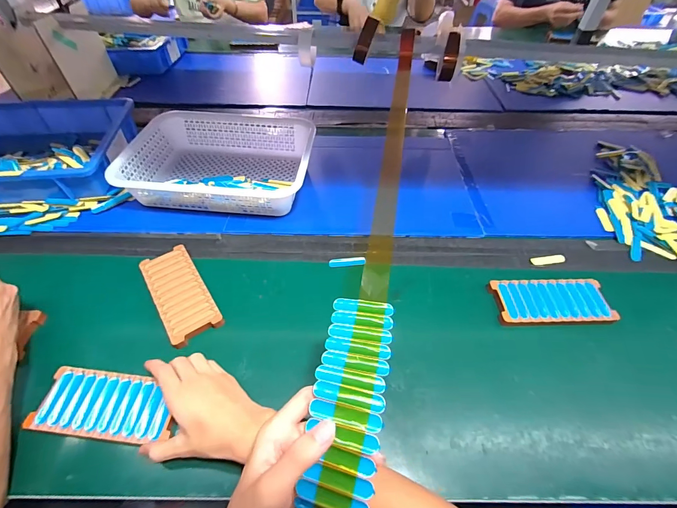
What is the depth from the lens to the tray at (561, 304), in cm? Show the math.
Opposite edges: (499, 317), (619, 314)
Actual size across the line of sight ≈ 18.7 cm
Apparent size = √((619 − 499)² + (317 − 314)²) = 120 px
Focal length ≈ 330 px
Distance = focal length × actual size ÷ apparent size = 330 × 18.7 ÷ 120 = 51.4 cm
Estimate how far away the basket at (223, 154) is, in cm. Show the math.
Opposite edges: (111, 162), (305, 174)
Actual size across the line of sight ≈ 41.1 cm
Apparent size = √((305 − 111)² + (174 − 162)²) = 194 px
Distance = focal length × actual size ÷ apparent size = 330 × 41.1 ÷ 194 = 69.9 cm
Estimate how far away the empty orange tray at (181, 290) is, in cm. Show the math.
Opposite edges: (146, 259), (184, 346)
Actual size across the line of sight ≈ 15.0 cm
Apparent size = √((184 − 146)² + (346 − 259)²) = 95 px
Distance = focal length × actual size ÷ apparent size = 330 × 15.0 ÷ 95 = 52.1 cm
